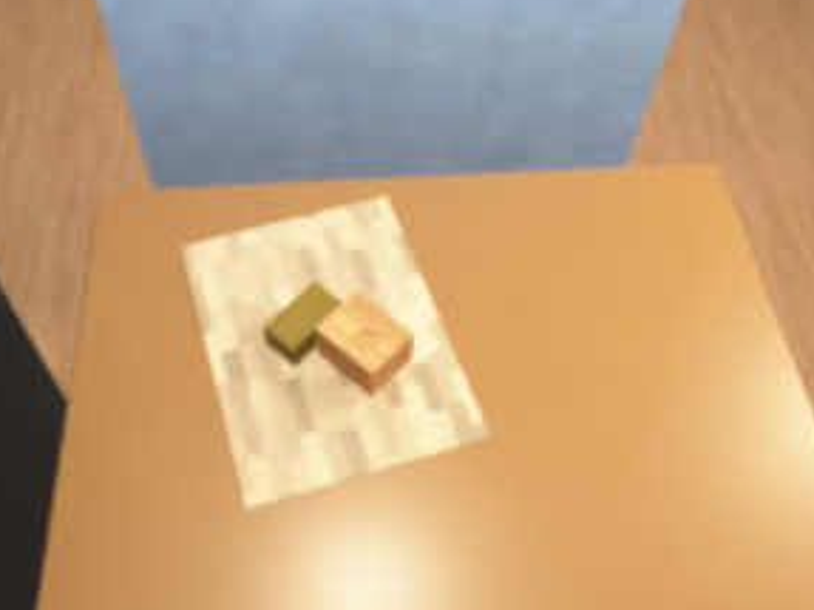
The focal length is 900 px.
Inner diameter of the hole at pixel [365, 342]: 2.7 cm
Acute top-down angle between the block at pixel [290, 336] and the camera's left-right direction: 50 deg
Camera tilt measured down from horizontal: 56 deg
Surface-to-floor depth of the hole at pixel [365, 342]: 0.5 cm
